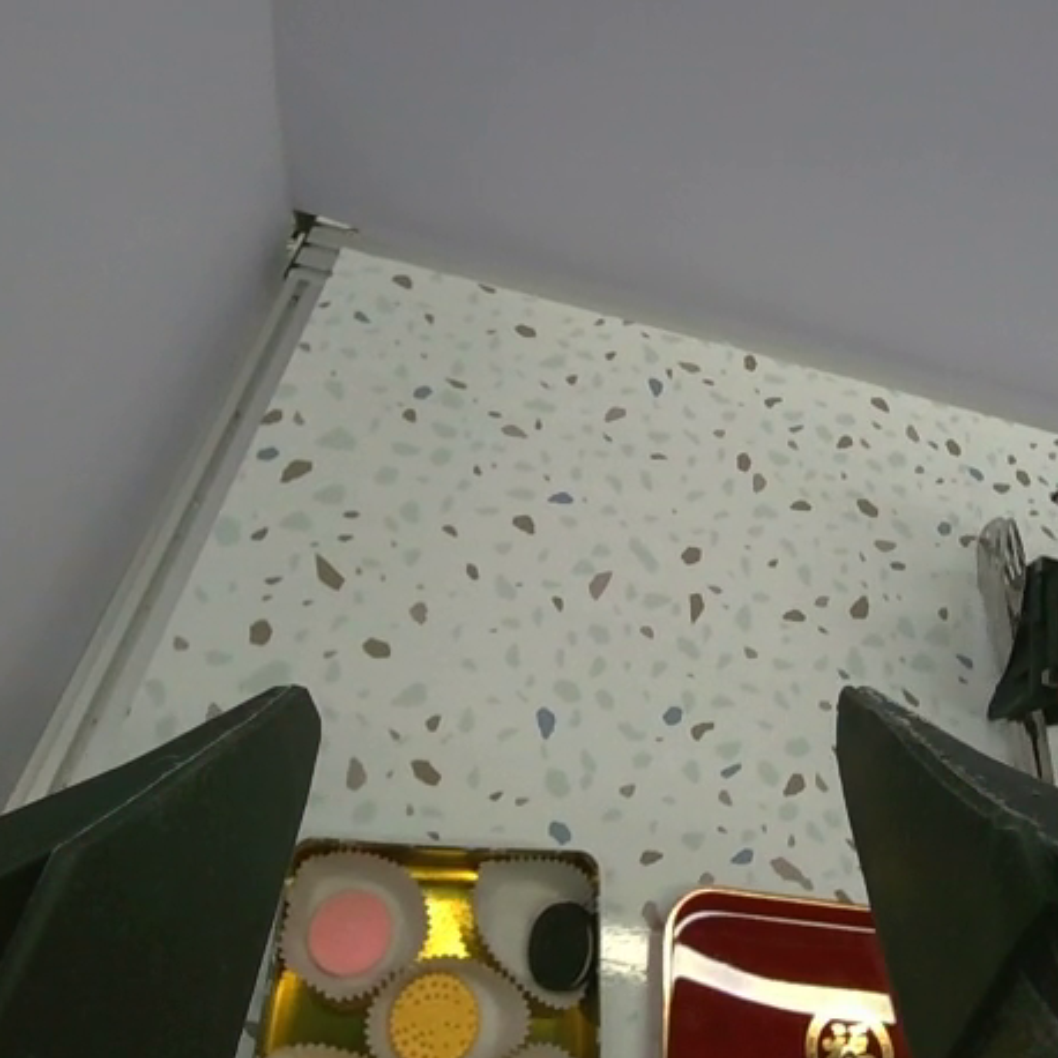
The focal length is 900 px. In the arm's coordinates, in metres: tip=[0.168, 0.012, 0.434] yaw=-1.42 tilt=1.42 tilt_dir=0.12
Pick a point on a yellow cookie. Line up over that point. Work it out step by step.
Yellow cookie: at (435, 1010)
Going straight down, the gripper lands at: (445, 1000)
Offset right in the image ~ -0.005 m
Offset up in the image ~ -0.005 m
Image right, in the arm's axes = (cos(yaw), sin(yaw)) = (cos(-1.42), sin(-1.42)) = (0.150, -0.989)
Image up, in the arm's axes = (-sin(yaw), cos(yaw)) = (0.989, 0.150)
Move = offset right * image right + offset up * image up = -0.005 * (0.150, -0.989) + (-0.005) * (0.989, 0.150) = (-0.006, 0.004) m
New position = tip + move = (0.168, 0.012) + (-0.006, 0.004) = (0.162, 0.016) m
Distance to move = sqrt((-0.006)**2 + 0.004**2) = 0.007 m
Lined up already (within 0.02 m)? 0.007 < 0.02, so yes
